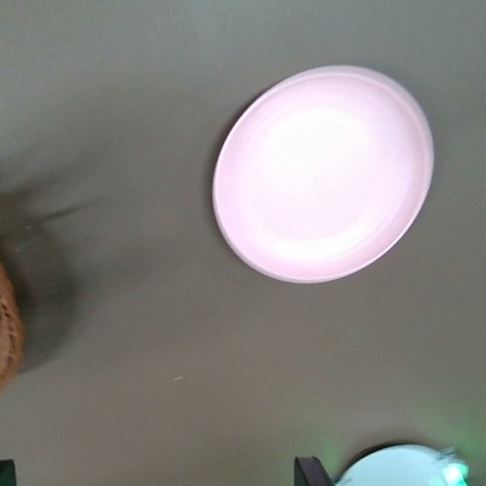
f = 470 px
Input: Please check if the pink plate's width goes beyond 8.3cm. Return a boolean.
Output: True
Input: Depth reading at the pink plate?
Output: 44.1cm
